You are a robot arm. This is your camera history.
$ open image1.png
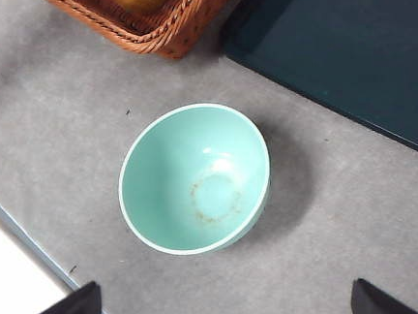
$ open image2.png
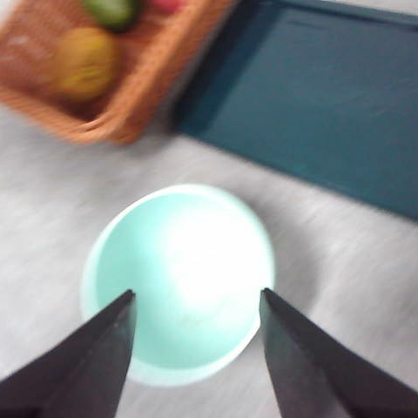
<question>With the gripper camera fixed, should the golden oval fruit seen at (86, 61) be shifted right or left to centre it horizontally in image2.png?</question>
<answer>right</answer>
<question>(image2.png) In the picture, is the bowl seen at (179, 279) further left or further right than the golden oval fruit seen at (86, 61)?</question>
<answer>right</answer>
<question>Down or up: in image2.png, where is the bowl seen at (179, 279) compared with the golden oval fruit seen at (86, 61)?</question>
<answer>down</answer>
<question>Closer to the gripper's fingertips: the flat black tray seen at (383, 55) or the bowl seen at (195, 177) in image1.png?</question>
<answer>bowl</answer>
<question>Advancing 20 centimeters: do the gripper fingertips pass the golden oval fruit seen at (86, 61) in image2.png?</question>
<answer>No</answer>
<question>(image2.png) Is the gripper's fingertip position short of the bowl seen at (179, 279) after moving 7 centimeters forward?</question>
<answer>Yes</answer>
